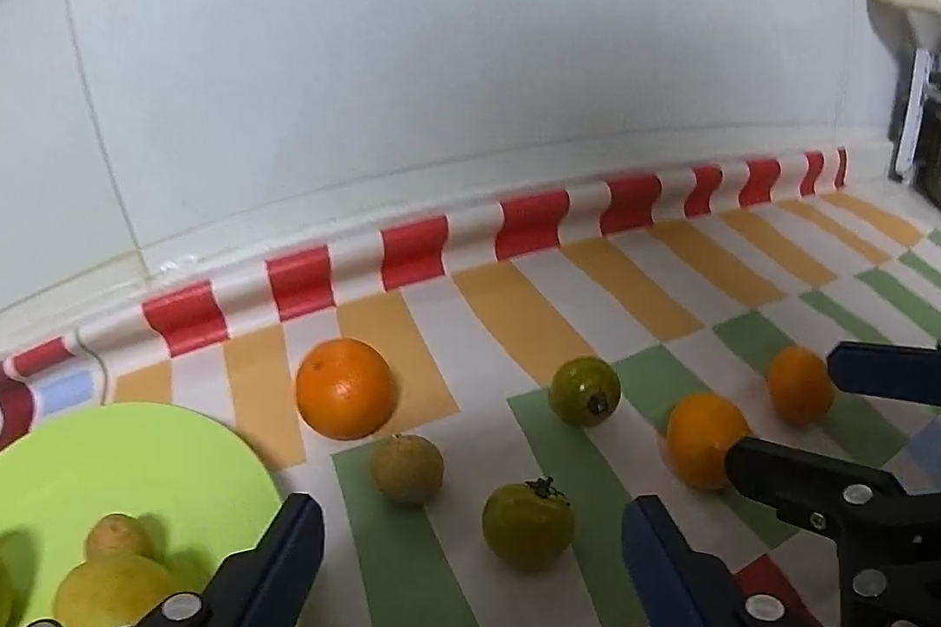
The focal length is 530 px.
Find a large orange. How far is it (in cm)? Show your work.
Position in the image: (343, 387)
Opposite edges: (309, 426), (381, 354)
Size in pixels = √((381 - 309)² + (426 - 354)²) = 102 px
Real size ≈ 4.1 cm
Distance = focal length × real size / size in pixels = 530 × 4.1 / 102 = 21.3 cm
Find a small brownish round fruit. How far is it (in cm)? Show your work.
Position in the image: (407, 469)
Opposite edges: (368, 470), (444, 470)
Size in pixels = 444 - 368 = 76 px
Real size ≈ 2.7 cm
Distance = focal length × real size / size in pixels = 530 × 2.7 / 76 = 18.8 cm
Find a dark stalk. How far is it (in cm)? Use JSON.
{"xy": [543, 489], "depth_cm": 16.6}
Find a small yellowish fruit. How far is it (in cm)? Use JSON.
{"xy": [121, 536], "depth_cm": 15.0}
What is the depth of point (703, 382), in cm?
22.8
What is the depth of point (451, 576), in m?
0.167
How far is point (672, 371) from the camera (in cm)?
23.5
